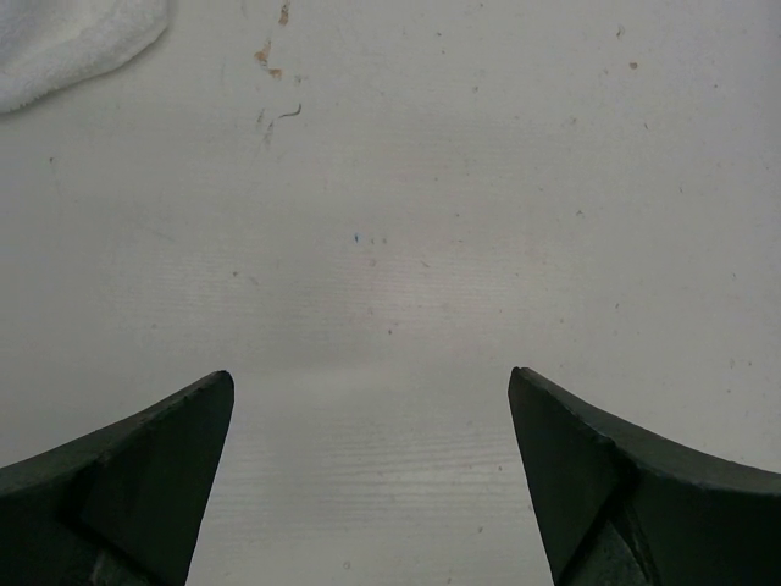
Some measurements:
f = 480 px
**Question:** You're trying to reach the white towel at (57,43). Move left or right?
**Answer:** The answer is left.

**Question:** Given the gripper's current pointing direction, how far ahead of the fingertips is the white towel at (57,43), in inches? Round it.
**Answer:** About 8 inches along the axis.

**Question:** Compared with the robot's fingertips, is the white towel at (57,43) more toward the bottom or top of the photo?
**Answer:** The white towel at (57,43) is nearer the top of the photo than the robot's fingertips.

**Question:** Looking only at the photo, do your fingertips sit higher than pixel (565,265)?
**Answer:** No.

